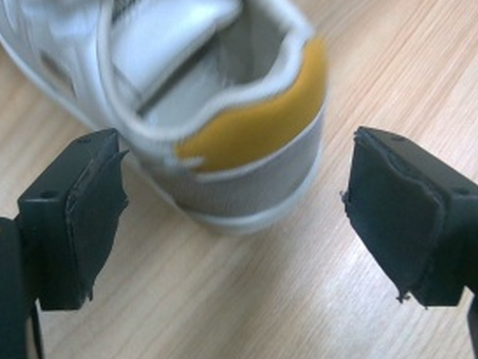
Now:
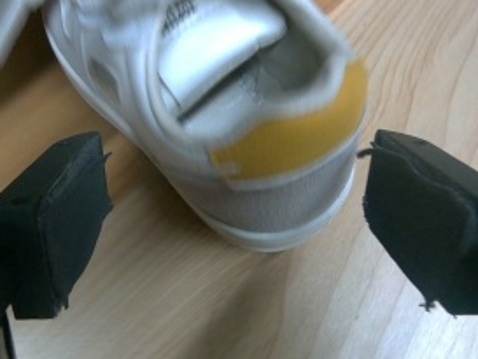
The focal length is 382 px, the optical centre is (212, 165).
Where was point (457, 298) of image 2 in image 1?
on the gripper
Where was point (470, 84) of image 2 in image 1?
out of view
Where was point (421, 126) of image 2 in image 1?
out of view
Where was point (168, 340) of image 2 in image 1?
out of view
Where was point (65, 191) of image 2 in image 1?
on the gripper
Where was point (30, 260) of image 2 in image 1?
on the gripper
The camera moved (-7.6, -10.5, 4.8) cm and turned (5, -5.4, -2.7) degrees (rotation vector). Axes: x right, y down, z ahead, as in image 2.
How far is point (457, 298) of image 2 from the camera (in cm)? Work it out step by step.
Match in image 1: it moves with the camera, so can't triangulate
Depth by eye ≈ 7.4 cm
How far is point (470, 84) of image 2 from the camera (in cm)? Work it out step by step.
Match in image 1: out of view, so can't triangulate
Depth by eye ≈ 17.4 cm
